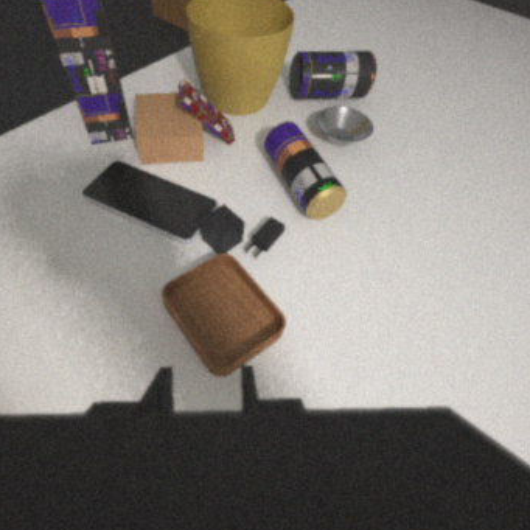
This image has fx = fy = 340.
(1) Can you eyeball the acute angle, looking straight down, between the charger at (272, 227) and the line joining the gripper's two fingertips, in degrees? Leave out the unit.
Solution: 53
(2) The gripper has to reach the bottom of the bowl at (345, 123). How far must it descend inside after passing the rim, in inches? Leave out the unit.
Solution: 0.8
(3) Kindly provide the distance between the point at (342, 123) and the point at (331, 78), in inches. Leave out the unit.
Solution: 2.8
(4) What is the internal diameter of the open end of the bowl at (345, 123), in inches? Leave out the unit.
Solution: 3.1
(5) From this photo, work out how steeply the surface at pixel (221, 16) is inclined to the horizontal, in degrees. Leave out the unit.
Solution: 84
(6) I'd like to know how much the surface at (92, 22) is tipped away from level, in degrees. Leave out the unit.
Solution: 90
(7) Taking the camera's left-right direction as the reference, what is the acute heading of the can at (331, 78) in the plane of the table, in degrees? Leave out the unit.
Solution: 10
